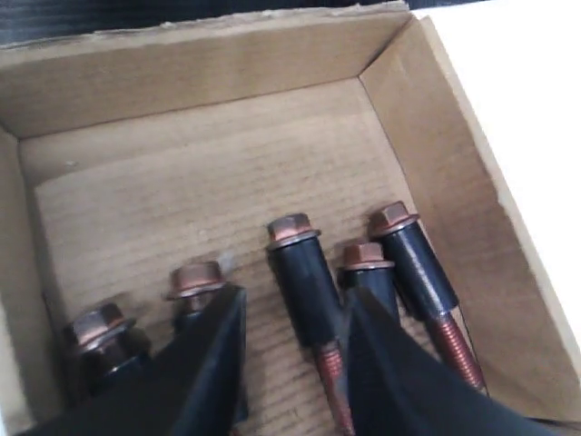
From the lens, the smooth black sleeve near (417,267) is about 6in away.
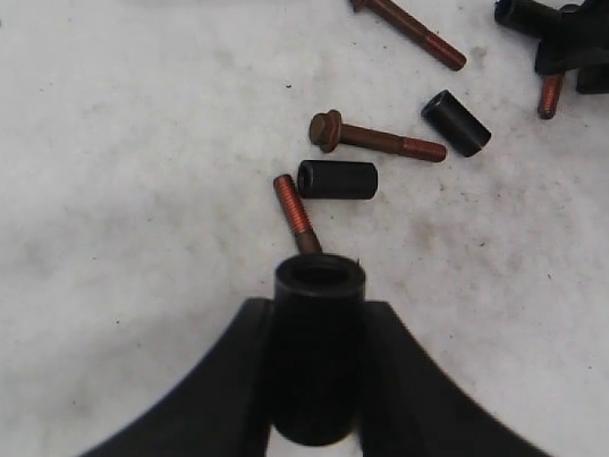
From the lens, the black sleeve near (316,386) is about 4in away.
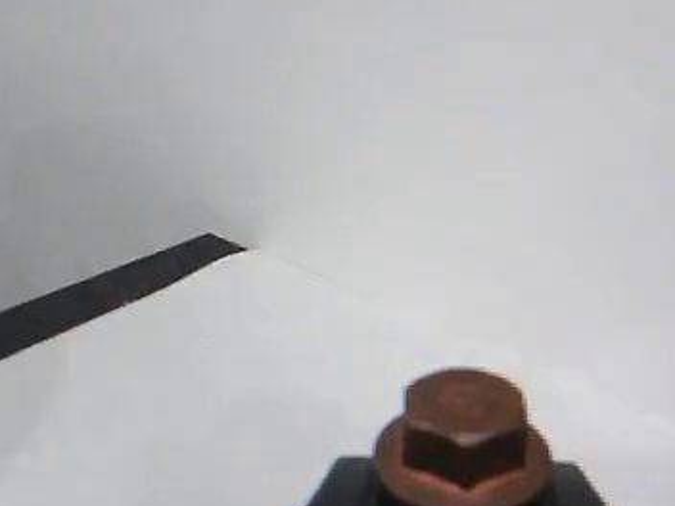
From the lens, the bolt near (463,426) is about 4in away.
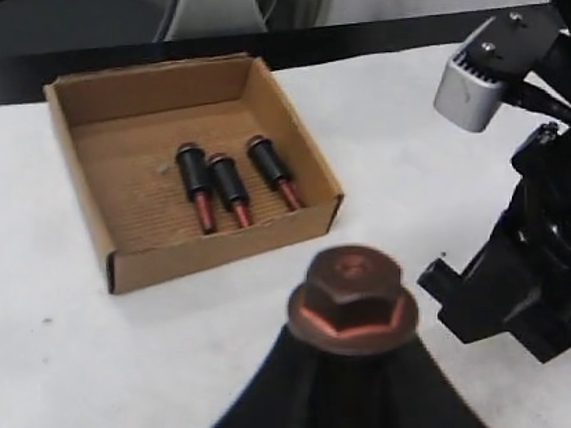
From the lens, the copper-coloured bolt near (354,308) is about 4in away.
